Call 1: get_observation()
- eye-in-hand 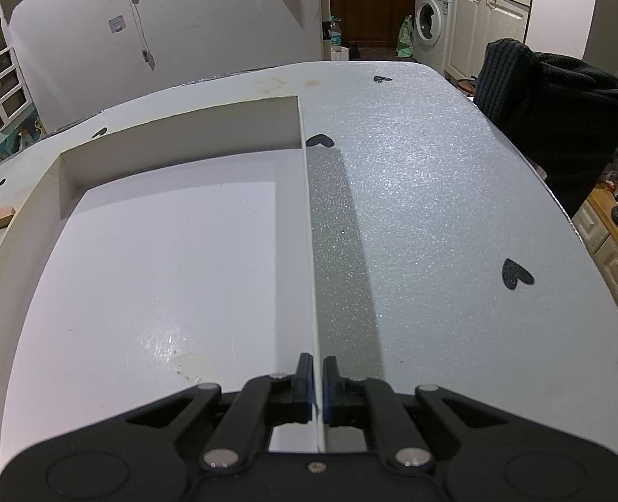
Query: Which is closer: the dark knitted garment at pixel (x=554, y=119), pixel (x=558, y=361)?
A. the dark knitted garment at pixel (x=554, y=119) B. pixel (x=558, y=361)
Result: B
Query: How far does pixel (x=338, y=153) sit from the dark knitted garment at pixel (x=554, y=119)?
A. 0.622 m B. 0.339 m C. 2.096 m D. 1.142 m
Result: B
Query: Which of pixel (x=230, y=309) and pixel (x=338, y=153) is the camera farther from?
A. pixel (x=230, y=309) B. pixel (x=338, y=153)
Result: B
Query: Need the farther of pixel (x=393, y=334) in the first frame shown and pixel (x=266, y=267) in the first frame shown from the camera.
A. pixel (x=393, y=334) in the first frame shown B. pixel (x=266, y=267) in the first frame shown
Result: B
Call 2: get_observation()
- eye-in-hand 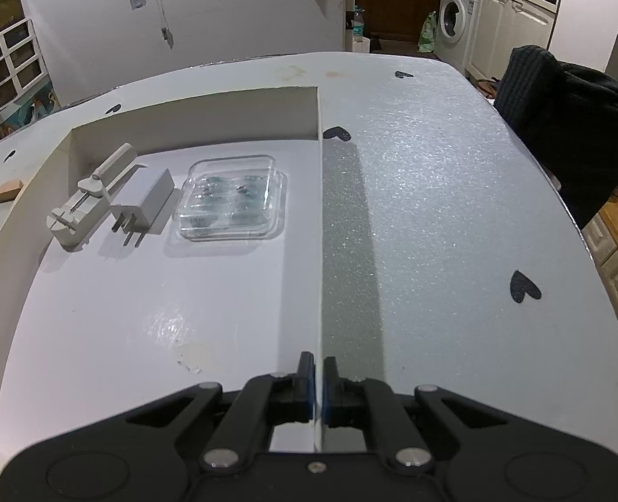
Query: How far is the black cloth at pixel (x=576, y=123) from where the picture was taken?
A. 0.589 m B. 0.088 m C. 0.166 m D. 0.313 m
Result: D
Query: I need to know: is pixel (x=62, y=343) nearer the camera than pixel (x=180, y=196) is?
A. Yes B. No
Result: A
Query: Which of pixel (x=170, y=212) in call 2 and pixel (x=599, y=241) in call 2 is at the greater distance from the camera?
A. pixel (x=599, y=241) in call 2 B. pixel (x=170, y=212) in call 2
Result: A
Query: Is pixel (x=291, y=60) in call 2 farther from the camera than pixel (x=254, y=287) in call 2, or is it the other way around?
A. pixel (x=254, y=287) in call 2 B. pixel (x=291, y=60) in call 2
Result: B
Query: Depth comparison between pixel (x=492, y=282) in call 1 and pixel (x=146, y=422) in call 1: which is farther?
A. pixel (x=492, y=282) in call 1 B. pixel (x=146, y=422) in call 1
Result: A
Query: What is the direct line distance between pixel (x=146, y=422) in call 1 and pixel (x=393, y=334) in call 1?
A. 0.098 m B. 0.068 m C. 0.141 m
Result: C
